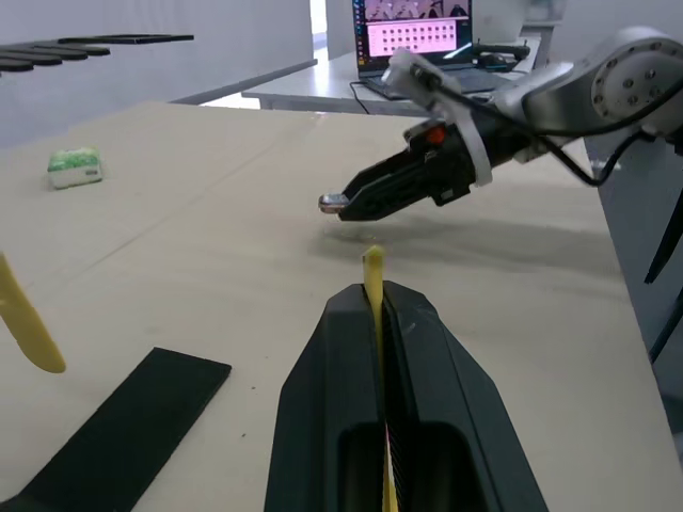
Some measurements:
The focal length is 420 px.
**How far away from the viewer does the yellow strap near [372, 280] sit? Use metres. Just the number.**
0.090

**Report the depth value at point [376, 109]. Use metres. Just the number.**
0.923

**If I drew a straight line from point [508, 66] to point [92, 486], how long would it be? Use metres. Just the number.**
1.239

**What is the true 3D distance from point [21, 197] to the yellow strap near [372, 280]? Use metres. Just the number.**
0.530

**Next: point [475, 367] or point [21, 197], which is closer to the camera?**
point [475, 367]

